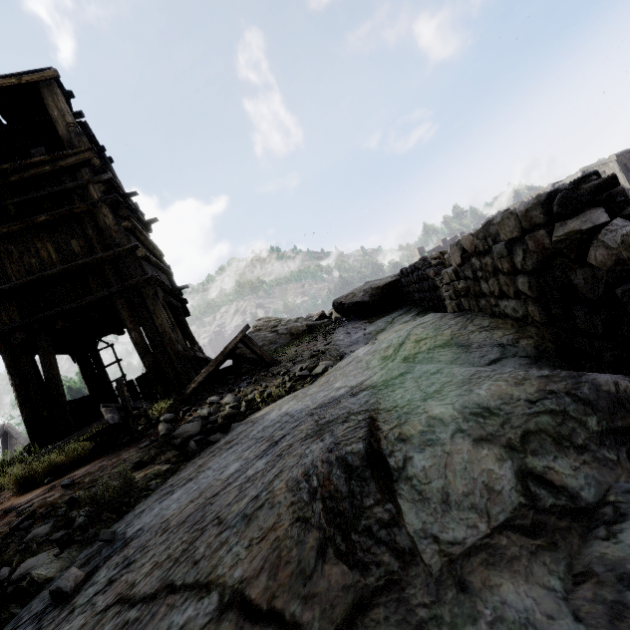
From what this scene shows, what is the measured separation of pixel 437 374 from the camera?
6.02 feet

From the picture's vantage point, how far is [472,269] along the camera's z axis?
2.67m

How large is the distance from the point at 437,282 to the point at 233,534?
3992 mm

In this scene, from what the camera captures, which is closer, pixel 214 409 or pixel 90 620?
pixel 90 620

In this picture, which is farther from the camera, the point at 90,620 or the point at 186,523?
the point at 186,523

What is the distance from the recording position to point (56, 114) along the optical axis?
319 inches

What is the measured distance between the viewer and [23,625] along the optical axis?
1348 mm

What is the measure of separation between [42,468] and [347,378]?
361 cm

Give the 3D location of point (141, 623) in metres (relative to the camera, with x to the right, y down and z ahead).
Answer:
(-0.49, 0.87, 0.90)

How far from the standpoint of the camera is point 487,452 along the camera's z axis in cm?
99

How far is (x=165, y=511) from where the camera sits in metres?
1.72

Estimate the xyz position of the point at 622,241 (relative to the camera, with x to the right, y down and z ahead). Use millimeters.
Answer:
(990, -233, 1022)

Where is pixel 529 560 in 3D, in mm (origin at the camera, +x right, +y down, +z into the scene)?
(453, 518, 668)

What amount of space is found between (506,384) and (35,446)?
29.7 feet

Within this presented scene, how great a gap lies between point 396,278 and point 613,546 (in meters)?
7.36

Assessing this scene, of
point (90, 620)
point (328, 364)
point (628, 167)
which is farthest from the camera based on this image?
point (628, 167)

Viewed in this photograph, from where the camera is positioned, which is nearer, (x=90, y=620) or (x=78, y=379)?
(x=90, y=620)

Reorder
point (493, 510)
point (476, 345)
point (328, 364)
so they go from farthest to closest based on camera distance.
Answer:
point (328, 364), point (476, 345), point (493, 510)

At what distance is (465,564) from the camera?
2.20 feet

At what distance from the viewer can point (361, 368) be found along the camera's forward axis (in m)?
3.20

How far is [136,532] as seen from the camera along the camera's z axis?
65.0 inches

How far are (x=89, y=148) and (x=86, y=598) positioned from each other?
960 cm

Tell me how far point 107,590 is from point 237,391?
3.36 metres
